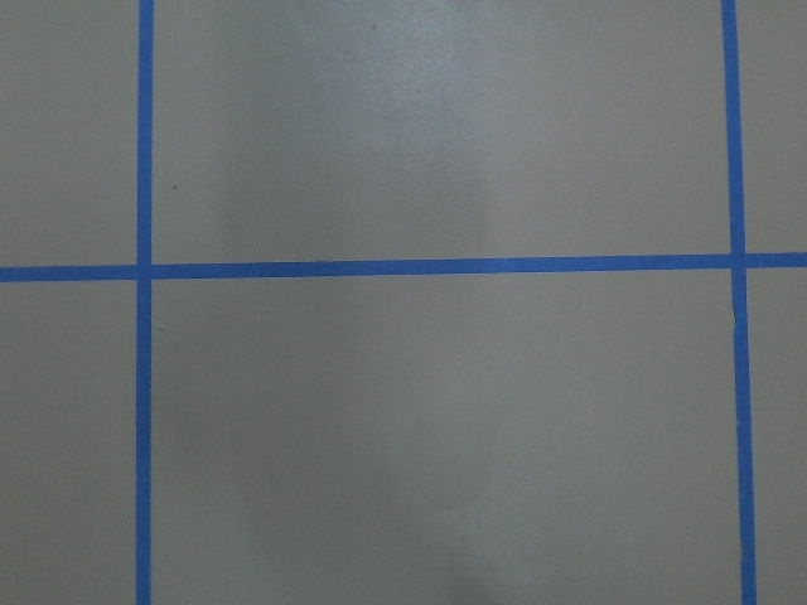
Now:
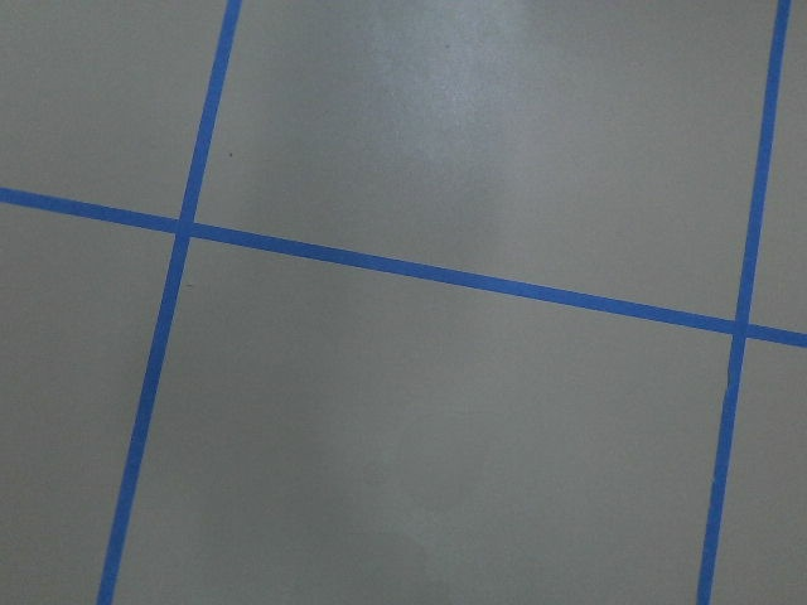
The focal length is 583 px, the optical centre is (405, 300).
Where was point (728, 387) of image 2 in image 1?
[736, 324]
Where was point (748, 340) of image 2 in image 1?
[749, 271]
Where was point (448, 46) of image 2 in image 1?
[375, 25]
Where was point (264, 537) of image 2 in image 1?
[288, 566]
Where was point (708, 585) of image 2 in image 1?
[750, 531]
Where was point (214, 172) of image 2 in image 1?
[162, 208]
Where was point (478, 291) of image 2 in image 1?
[456, 276]
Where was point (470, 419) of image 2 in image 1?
[473, 408]
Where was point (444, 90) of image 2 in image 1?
[380, 73]
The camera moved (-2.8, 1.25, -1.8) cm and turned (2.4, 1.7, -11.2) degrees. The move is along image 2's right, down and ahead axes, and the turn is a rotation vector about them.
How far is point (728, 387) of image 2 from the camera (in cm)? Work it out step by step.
Match in image 1: (736, 324)
Lens distortion: small
With the camera's turn undone = (736, 324) rotated by (-2.4, -1.7, 11.2) degrees = (702, 409)
Parallax in x = 702 - 728 = -26 px
Pixels from centre = 702 - 405 = 297 px
Depth = (focal length * move right - pixels from centre * move ahead) / parallax = (583 * (-2.8) - 297 * (-1.8)) / (-26) = (-1632.4 - (-534.6)) / (-26) = -1097.8 / (-26) = 42.2 cm
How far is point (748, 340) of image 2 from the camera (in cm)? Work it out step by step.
Match in image 1: (749, 271)
Lens distortion: small
With the camera's turn undone = (749, 271) rotated by (-2.4, -1.7, 11.2) degrees = (723, 360)
Parallax in x = 723 - 748 = -25 px
Pixels from centre = 723 - 405 = 318 px
Depth = (focal length * move right - pixels from centre * move ahead) / parallax = (583 * (-2.8) - 318 * (-1.8)) / (-25) = (-1632.4 - (-572.4)) / (-25) = -1060 / (-25) = 42.4 cm
